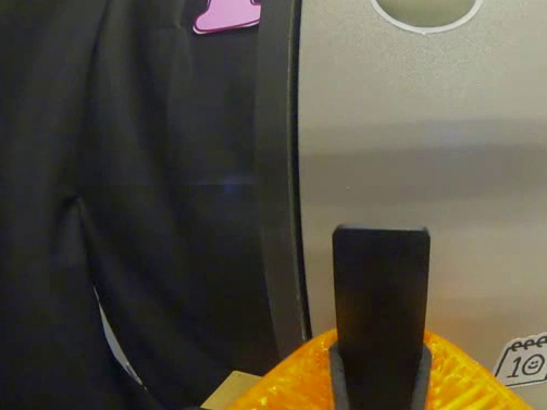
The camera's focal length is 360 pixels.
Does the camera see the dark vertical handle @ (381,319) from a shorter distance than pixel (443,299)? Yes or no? yes
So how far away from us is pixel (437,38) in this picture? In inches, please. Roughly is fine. 4 in
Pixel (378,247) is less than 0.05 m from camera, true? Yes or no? no
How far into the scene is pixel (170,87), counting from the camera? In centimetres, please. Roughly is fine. 81 cm
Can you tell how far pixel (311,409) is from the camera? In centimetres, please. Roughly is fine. 8 cm
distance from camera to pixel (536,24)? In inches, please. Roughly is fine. 3 in
